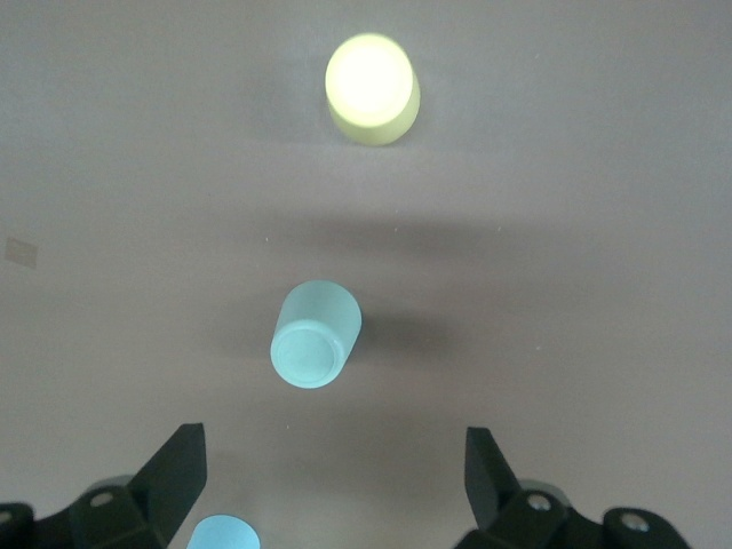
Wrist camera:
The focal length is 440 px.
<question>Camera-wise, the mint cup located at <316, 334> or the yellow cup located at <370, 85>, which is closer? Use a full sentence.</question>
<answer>Of the mint cup located at <316, 334> and the yellow cup located at <370, 85>, the camera is closer to the yellow cup.</answer>
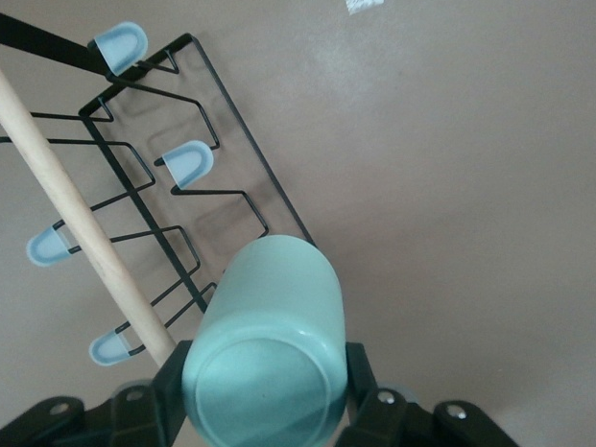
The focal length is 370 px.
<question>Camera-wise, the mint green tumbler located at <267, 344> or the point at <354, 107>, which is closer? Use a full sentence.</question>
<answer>Of the mint green tumbler located at <267, 344> and the point at <354, 107>, the camera is closer to the mint green tumbler located at <267, 344>.</answer>
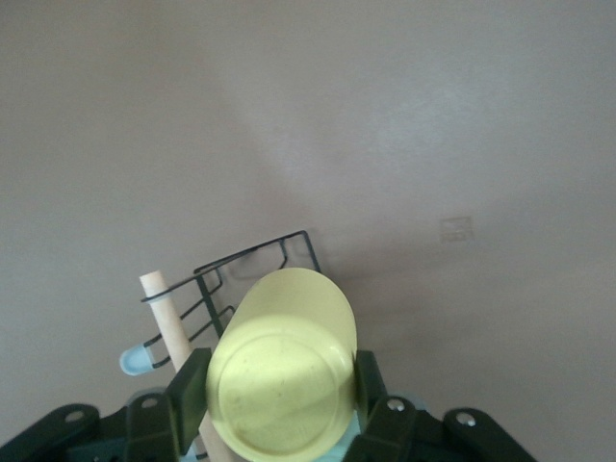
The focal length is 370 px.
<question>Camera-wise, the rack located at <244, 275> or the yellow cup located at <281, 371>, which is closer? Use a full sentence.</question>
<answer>Of the rack located at <244, 275> and the yellow cup located at <281, 371>, the camera is closer to the yellow cup.</answer>
